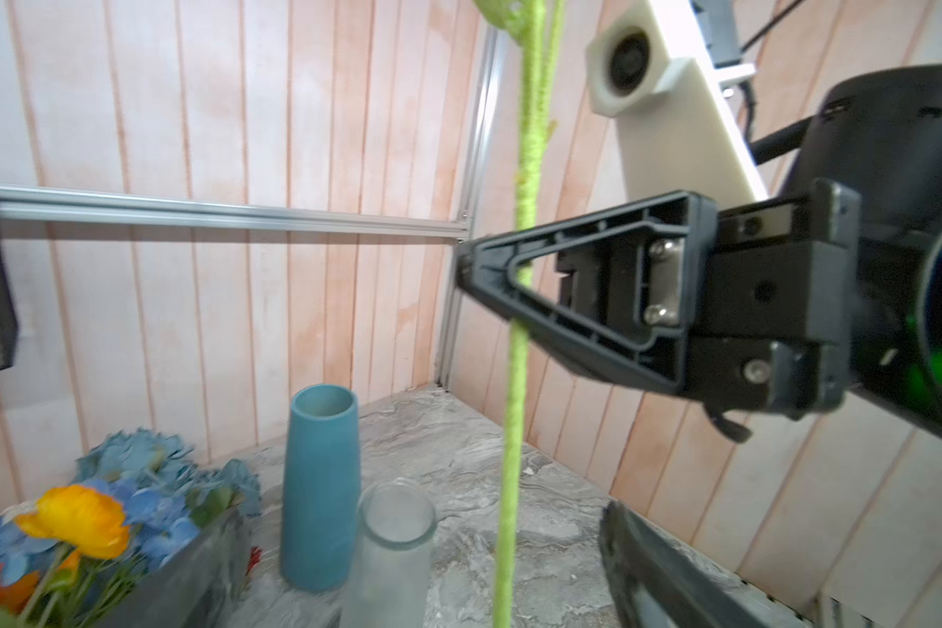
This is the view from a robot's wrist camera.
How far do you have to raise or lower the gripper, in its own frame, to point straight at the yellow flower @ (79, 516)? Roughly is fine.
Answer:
Down by 14 centimetres
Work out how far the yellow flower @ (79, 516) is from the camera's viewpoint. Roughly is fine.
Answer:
Around 25 centimetres
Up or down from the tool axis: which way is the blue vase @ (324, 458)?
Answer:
Down
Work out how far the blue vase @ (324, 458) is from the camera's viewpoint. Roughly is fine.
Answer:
Around 37 centimetres
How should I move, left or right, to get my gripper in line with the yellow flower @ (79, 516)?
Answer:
Left
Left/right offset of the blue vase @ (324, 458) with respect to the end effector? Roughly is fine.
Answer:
Left by 10 centimetres
